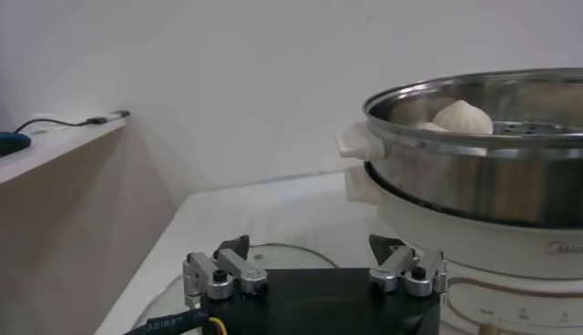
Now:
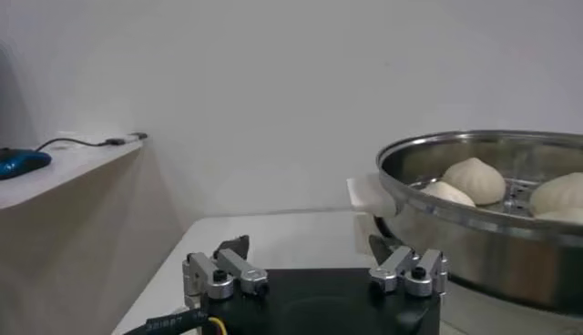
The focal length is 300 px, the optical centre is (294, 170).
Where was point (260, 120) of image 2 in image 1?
[244, 87]
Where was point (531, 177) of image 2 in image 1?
[517, 117]
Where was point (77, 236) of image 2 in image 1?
[70, 221]
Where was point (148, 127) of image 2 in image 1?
[130, 104]
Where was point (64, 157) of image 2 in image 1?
[44, 138]
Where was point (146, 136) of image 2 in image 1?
[128, 113]
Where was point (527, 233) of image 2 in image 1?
[514, 152]
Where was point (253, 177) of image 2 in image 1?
[242, 146]
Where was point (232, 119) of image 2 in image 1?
[215, 88]
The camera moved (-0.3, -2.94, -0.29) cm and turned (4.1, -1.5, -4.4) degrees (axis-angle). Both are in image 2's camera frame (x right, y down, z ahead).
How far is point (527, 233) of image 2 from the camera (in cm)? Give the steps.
In image 1: (514, 152)
Lens distortion: small
Without the rotation = (514, 152) rotated by (-4.1, 1.5, 4.4) degrees = (526, 191)
Disparity in y = 191 − 233 = -42 px
Pixels from centre = 191 − 170 = 21 px
Depth = (focal length × move down − pixels from centre × move ahead) / disparity = (300 × (-2.94) − 21 × (-0.29)) / (-42) = (-882 − (-6.09)) / (-42) = -875.91 / (-42) = 20.9 cm
